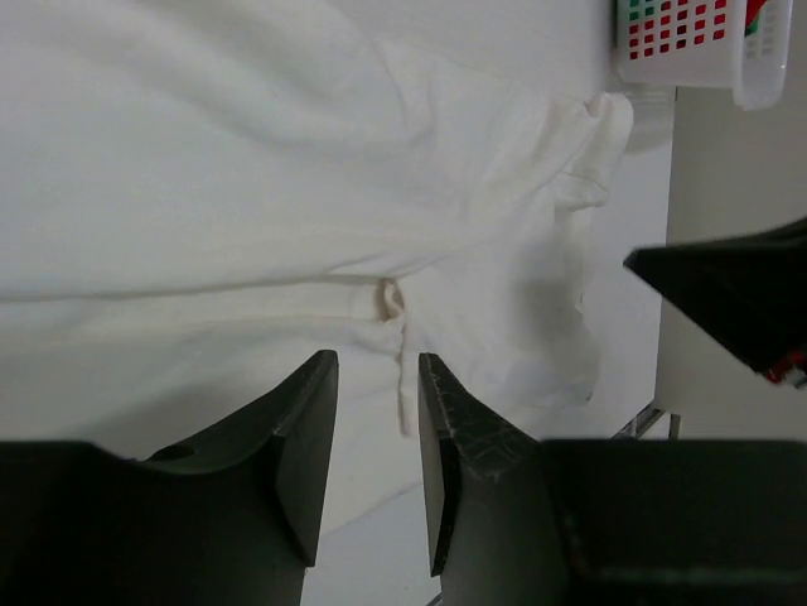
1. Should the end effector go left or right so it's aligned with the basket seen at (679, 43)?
right
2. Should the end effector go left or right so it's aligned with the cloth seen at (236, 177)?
left
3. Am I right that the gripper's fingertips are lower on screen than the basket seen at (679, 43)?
yes
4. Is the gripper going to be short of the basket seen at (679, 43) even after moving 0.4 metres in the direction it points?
no
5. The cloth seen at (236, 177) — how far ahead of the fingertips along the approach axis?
0.079 metres
